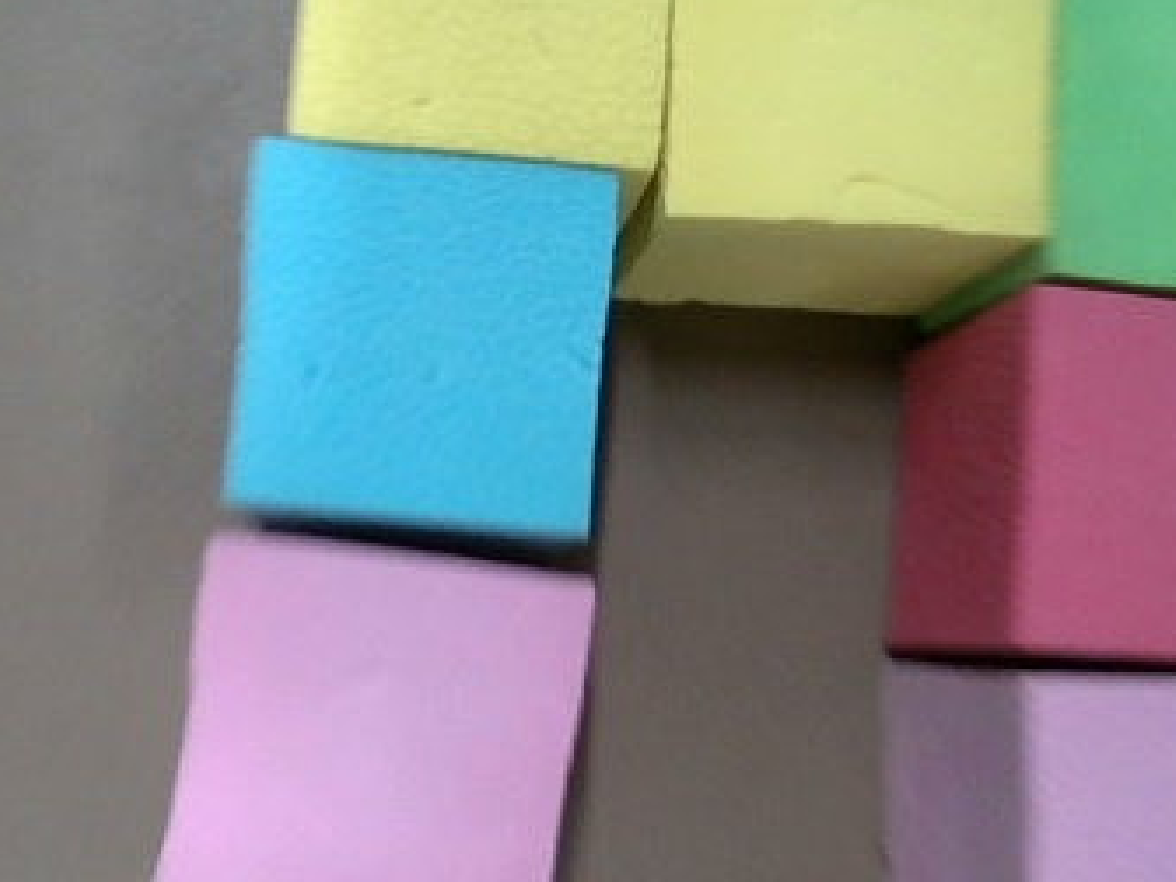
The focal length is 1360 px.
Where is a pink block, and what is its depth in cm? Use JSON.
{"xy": [1142, 481], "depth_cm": 21.7}
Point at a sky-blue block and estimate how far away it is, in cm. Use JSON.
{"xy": [428, 292], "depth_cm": 21.5}
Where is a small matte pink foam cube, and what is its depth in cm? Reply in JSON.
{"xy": [1153, 869], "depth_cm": 21.2}
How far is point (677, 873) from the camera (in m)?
0.271
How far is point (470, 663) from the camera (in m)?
0.214
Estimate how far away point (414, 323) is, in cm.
21.5
